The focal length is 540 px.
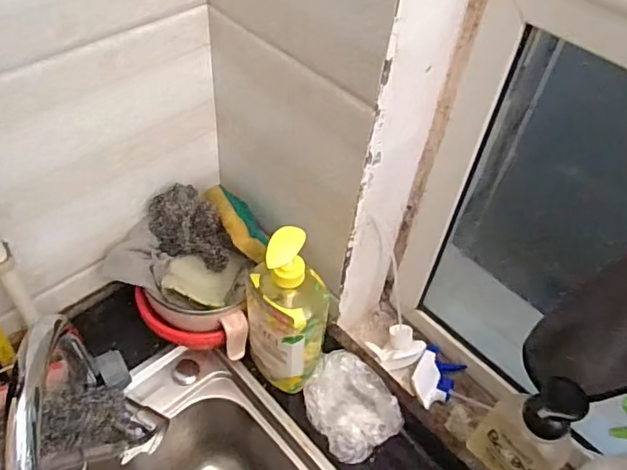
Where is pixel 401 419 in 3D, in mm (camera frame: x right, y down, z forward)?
(106, 225, 669)

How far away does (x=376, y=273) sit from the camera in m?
0.744

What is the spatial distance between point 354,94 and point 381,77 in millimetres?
36

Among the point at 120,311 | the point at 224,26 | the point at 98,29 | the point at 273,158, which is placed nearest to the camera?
the point at 98,29

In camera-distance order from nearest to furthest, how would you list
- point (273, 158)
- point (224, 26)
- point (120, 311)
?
point (224, 26)
point (273, 158)
point (120, 311)

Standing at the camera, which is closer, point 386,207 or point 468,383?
point 386,207

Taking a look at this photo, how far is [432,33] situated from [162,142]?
356 mm

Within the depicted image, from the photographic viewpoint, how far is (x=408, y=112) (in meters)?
0.524

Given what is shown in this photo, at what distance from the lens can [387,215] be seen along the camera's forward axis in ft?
2.152

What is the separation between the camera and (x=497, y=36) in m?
0.478

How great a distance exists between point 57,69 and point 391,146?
335 mm

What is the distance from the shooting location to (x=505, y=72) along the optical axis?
19.44 inches

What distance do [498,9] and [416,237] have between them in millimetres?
306

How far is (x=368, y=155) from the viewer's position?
52.5 centimetres

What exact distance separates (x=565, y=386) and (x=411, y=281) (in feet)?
0.795

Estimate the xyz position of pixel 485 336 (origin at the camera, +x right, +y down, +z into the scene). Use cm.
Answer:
(24.1, 14.2, 77.6)

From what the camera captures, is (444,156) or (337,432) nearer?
(444,156)

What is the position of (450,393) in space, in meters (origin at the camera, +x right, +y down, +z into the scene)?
(0.186, 0.215, 0.748)

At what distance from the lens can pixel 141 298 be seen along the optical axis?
2.337ft

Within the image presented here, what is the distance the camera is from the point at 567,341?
0.565 m

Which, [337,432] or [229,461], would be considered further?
[229,461]

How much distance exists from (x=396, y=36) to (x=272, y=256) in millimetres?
241

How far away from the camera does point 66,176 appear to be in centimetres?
59.4
